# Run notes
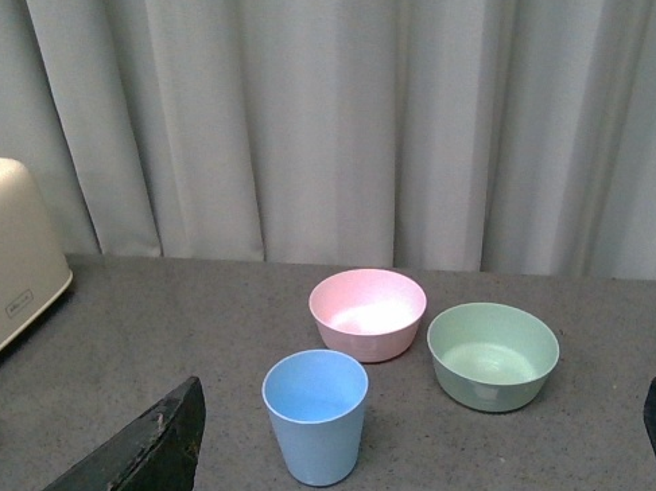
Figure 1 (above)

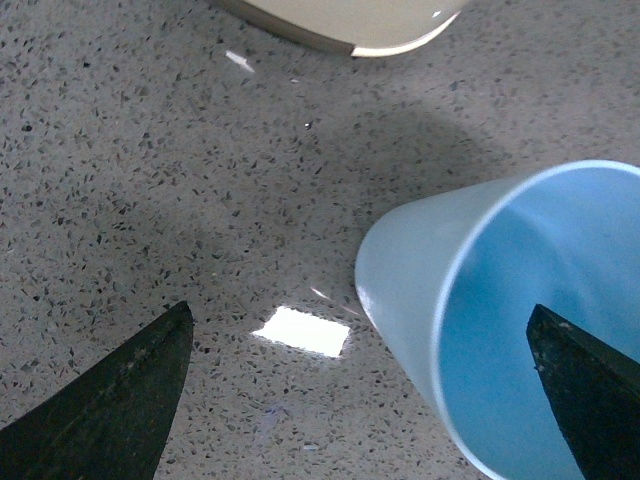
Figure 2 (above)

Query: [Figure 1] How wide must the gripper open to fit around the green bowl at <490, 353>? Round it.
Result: Maybe 5in.
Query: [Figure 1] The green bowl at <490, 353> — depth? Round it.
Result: Depth: 21in.
